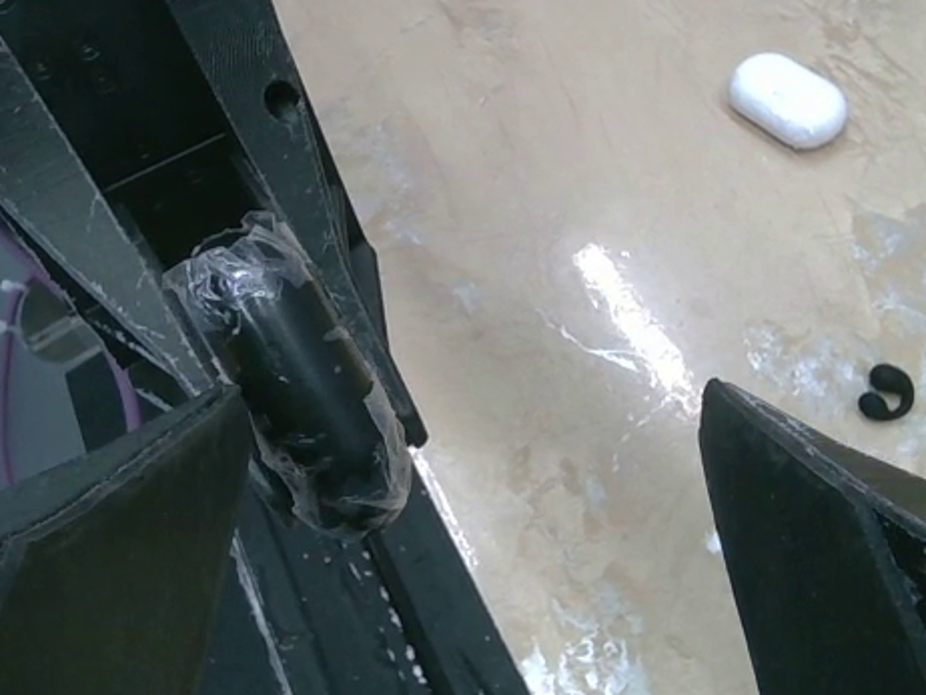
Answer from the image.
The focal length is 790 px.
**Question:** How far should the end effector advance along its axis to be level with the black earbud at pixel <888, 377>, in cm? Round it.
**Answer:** 12 centimetres

